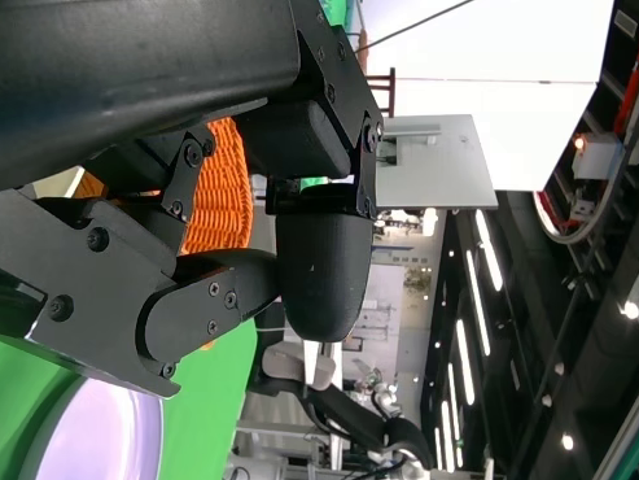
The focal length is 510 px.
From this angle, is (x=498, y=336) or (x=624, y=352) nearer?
(x=624, y=352)

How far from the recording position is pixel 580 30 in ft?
6.503

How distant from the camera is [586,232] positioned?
16.663 feet

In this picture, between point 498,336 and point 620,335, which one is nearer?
point 620,335

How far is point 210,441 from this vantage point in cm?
71.3

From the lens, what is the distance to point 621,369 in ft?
14.952

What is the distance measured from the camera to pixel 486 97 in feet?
7.220

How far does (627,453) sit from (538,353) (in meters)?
1.911

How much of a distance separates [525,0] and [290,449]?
2.680m

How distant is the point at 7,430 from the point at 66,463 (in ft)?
0.254

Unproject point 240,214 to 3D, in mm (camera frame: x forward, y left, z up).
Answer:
(545, 85, 27)

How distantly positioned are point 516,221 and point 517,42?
4.296 m

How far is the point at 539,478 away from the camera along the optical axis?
5.866 metres

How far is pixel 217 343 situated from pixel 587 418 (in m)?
5.321

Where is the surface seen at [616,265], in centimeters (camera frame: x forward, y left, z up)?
(480.7, -279.7, -23.6)

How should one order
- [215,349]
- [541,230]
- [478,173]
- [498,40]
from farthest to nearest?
[541,230] > [498,40] > [478,173] > [215,349]

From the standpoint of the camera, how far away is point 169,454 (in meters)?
0.573

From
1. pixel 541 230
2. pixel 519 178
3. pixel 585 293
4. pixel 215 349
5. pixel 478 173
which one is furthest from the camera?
pixel 541 230

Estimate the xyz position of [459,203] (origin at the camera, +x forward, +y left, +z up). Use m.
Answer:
(1.433, -0.393, 0.105)

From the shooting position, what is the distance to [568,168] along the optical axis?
5485mm

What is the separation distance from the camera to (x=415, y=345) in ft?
21.477

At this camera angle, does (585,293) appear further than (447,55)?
Yes

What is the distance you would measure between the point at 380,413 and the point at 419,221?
4087 millimetres
